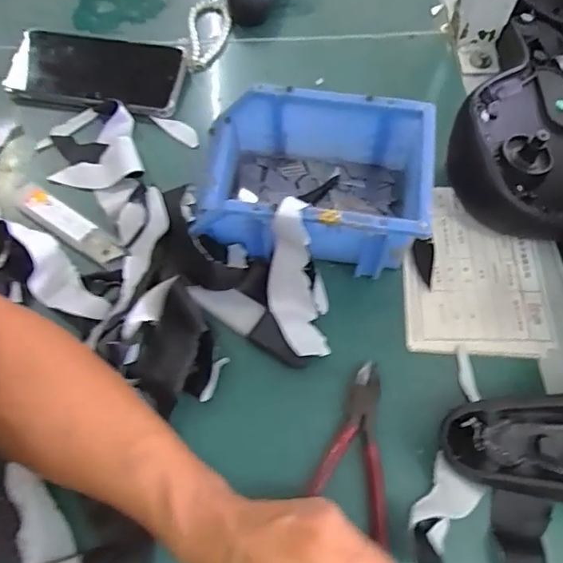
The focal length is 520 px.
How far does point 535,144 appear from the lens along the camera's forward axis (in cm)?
39.4

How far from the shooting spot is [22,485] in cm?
33.8

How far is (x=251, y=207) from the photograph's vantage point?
0.35m

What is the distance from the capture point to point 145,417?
0.33 metres

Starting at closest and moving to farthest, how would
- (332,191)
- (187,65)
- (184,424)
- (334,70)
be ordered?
(184,424)
(332,191)
(187,65)
(334,70)

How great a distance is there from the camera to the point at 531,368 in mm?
389

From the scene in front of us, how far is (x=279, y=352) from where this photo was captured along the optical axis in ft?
1.26

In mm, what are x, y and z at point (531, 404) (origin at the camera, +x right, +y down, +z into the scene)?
(157, 77, 330)

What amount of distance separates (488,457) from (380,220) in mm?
162

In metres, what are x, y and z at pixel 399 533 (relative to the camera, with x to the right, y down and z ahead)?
(0.077, 0.165, 0.343)

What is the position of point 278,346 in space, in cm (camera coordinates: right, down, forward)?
(-0.2, 4.8, 38.5)

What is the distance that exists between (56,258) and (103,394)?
0.469 feet

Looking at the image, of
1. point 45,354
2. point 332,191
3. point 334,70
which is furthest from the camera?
point 334,70

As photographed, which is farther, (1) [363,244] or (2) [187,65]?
(2) [187,65]

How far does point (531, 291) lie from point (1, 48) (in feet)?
1.82

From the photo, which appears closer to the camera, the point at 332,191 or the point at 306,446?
the point at 306,446

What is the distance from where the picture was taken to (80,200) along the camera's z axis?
449mm

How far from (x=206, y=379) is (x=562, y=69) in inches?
16.91

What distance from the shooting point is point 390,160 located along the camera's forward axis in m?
0.45

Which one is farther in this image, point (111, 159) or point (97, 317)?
point (111, 159)

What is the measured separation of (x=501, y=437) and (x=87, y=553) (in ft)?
0.90

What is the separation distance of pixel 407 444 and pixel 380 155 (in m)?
0.24

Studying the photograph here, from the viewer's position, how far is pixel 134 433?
0.32 meters
